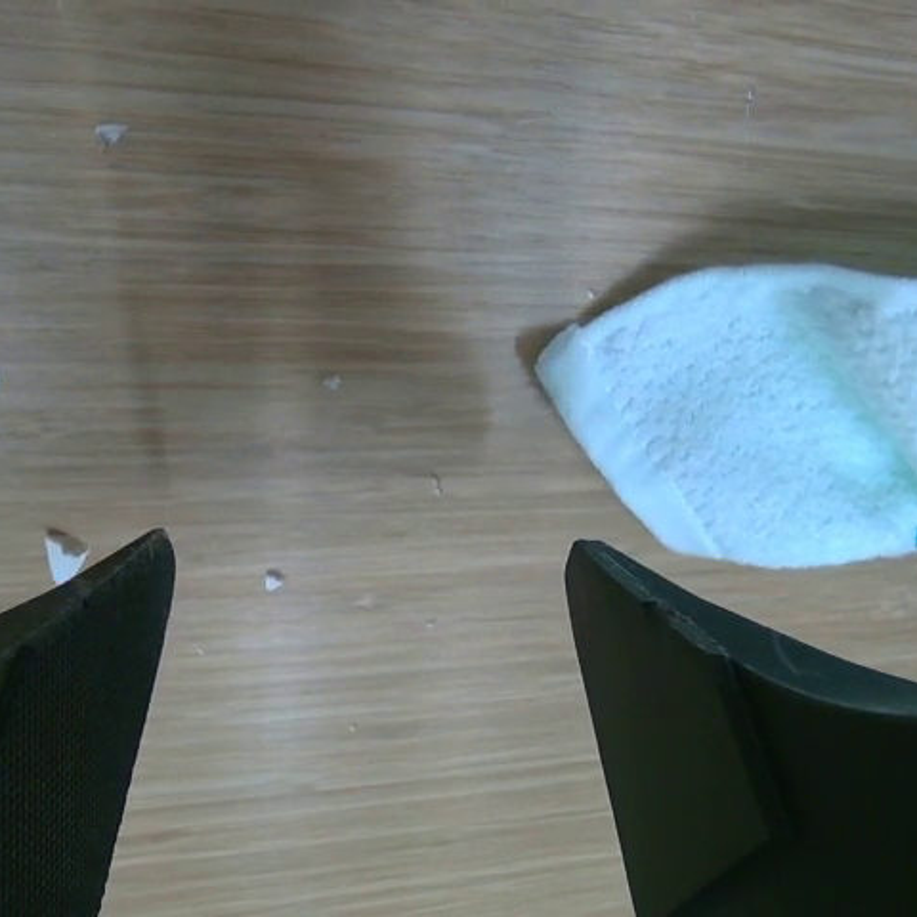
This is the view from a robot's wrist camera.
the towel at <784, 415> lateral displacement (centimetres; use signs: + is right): +9.3
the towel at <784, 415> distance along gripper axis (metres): 0.035
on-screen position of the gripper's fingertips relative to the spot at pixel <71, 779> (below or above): above
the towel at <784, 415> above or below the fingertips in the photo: above
